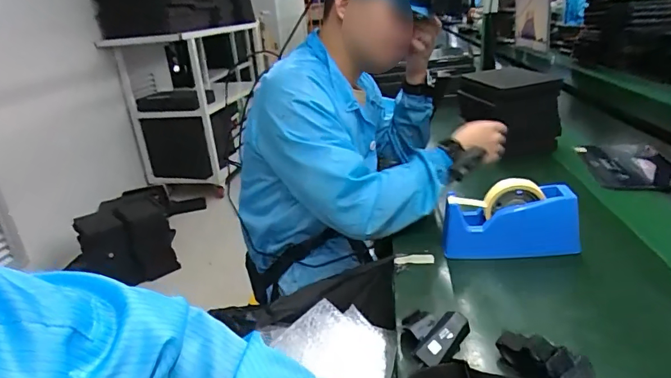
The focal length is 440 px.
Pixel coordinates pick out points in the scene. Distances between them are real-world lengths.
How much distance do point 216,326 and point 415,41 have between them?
0.696m

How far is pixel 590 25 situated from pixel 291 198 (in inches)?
88.53

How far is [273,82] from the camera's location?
80.9 cm

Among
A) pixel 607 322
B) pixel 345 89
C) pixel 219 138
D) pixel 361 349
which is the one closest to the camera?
pixel 607 322

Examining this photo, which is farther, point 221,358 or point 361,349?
point 361,349

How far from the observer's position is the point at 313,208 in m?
0.818

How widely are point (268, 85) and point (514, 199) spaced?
0.471 metres

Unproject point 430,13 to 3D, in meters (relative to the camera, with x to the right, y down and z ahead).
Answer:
(0.176, -0.326, 0.828)

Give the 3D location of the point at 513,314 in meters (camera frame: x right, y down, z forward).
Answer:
(0.229, 0.161, 0.571)

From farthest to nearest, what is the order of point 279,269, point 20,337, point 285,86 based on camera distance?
point 279,269 > point 285,86 > point 20,337

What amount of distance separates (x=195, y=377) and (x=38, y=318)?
11.3 cm

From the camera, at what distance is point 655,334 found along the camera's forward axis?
0.514m

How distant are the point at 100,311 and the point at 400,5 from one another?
0.656 meters

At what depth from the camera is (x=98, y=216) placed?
2.150 m

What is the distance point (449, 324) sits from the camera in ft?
1.635

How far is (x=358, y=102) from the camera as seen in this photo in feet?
2.999

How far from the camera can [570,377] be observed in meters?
0.446

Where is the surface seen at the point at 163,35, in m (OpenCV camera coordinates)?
(-0.977, -0.871, 2.527)

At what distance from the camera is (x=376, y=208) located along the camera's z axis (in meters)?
0.755

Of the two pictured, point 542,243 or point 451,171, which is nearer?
point 542,243

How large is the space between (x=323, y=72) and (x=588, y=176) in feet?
2.011

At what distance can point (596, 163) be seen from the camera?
100.7cm

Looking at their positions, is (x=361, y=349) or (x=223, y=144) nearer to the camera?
(x=361, y=349)
